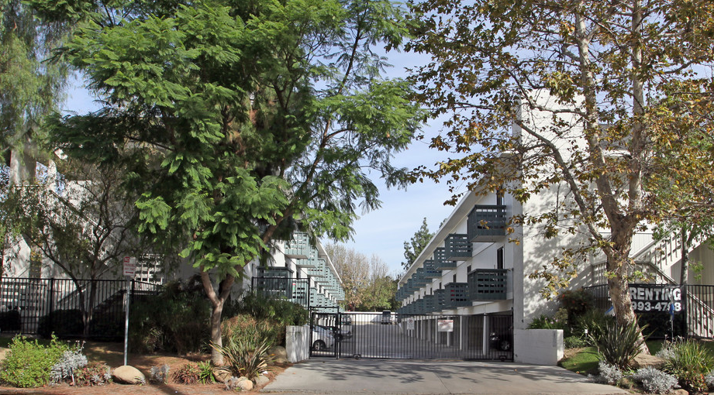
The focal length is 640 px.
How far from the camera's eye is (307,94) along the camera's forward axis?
14.6 m

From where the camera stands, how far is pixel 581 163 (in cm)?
1512

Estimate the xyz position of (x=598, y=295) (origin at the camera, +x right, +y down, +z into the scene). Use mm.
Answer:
(7786, 3155, 20265)

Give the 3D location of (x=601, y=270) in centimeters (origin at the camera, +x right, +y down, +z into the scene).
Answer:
(844, 252, 2166)

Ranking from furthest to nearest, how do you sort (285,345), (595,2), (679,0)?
(285,345), (595,2), (679,0)

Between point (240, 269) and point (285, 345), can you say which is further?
point (285, 345)

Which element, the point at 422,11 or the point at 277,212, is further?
the point at 422,11

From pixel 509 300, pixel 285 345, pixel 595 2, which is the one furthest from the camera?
pixel 509 300

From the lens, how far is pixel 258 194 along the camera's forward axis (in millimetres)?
12822

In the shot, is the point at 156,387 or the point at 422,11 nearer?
the point at 156,387

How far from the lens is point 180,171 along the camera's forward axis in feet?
45.5

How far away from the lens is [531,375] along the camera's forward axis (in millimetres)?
16248

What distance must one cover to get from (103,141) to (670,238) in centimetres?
1775

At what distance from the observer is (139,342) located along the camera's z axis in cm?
1767

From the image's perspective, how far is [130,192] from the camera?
50.7ft

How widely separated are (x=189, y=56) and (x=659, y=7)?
10382 millimetres

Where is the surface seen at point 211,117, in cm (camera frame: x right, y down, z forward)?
(-295, -163, 1315)

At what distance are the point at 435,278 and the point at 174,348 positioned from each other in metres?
32.7

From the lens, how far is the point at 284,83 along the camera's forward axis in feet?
48.0

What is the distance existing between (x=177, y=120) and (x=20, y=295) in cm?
1034

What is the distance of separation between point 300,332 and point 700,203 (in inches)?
453

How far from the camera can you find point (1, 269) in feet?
73.6

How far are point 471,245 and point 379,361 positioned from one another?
12.6 m
